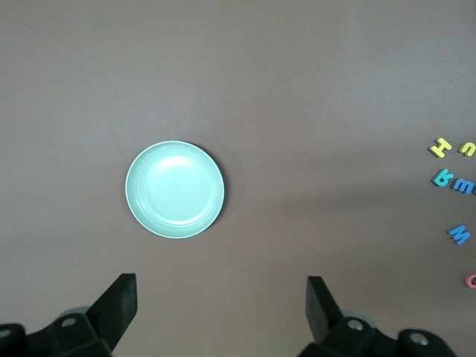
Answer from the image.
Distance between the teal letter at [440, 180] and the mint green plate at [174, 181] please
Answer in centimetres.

55

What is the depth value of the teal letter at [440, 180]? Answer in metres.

0.59

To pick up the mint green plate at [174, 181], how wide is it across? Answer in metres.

0.20

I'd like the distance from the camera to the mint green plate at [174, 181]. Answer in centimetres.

60

